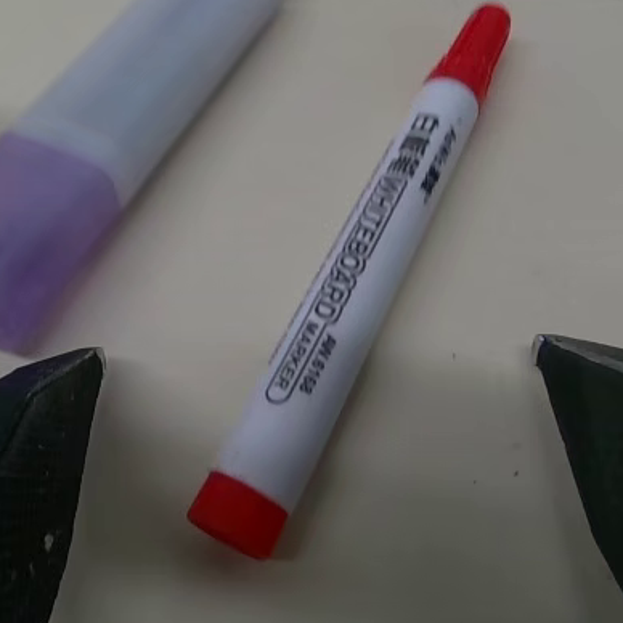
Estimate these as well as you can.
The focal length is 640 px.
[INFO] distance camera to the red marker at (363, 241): 11 cm.
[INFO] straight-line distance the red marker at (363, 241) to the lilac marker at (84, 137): 6 cm.
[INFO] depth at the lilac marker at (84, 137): 12 cm.
